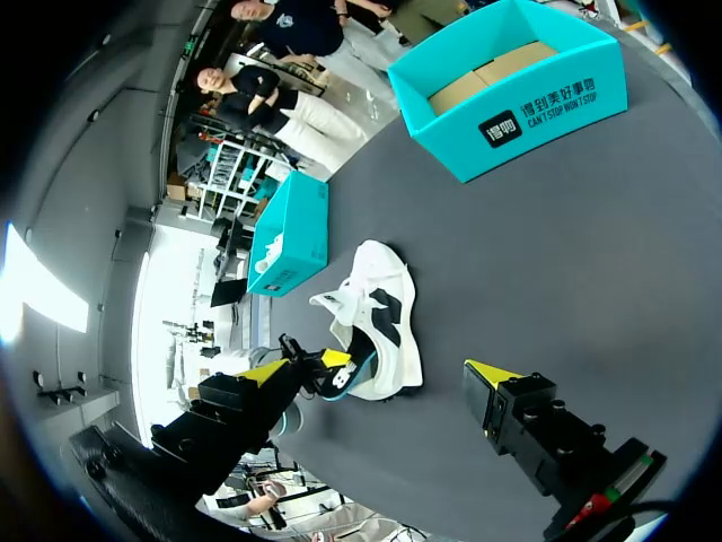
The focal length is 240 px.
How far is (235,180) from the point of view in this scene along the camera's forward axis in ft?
10.80

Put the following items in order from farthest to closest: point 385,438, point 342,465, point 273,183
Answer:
1. point 273,183
2. point 342,465
3. point 385,438

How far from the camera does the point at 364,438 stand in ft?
1.41

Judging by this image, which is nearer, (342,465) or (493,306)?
(493,306)

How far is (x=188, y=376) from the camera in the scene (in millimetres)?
2955

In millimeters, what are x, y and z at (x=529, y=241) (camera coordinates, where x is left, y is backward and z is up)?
(-207, -275, 51)

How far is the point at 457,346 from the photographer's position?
0.33 m

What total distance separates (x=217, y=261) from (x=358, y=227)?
14.409ft

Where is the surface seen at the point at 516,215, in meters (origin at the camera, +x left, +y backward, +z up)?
(-0.199, -0.293, 0.091)

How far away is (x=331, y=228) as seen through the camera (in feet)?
2.19

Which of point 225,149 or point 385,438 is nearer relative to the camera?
point 385,438

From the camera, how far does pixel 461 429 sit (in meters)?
0.29

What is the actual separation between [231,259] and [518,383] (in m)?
4.07

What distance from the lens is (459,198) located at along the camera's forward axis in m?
0.37

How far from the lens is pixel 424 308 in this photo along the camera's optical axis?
1.275 feet

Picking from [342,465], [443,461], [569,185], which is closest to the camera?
[569,185]

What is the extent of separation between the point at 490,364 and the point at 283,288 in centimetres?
69.2

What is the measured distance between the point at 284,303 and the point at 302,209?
1.235 ft

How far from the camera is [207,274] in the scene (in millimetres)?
3510

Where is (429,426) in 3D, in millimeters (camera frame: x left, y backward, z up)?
(-84, -333, -246)

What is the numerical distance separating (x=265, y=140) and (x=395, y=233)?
3235 millimetres

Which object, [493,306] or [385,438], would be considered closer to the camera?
[493,306]

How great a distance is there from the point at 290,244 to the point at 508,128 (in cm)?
54.0
